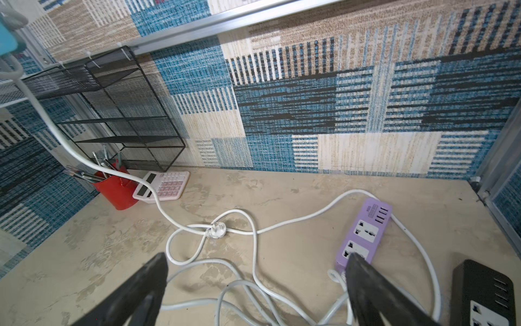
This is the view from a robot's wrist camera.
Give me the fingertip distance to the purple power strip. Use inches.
Around 12.9 inches to the purple power strip.
